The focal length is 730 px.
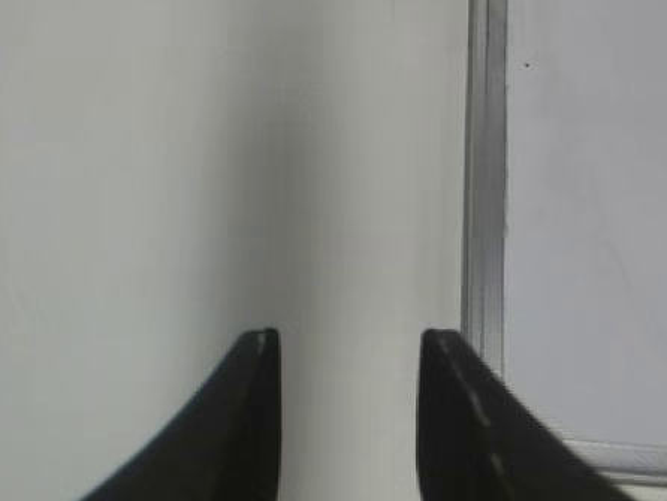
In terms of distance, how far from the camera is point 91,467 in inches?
15.30

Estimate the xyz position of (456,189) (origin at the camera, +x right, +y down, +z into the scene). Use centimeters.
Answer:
(6.7, -3.3, 39.9)

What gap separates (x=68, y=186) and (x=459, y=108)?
0.224 meters

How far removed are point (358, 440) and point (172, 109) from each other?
0.207m

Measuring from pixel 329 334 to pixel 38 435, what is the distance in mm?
160

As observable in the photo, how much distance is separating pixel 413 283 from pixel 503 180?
74 mm

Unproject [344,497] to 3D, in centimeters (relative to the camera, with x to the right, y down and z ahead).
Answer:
(0.5, 12.2, 38.0)

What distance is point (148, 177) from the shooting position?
0.410 meters

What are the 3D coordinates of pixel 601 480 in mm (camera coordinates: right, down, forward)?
(28, 24, 80)

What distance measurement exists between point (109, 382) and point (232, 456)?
33.3 cm

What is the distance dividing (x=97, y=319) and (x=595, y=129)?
28.7cm

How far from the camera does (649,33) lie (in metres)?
0.402

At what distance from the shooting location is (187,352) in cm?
39.4

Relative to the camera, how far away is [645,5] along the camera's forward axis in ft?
1.329

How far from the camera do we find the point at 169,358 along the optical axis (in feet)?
1.294

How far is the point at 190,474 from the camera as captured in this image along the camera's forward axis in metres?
0.079

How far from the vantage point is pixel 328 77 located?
1.354 ft

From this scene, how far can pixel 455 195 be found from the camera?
1.306 ft
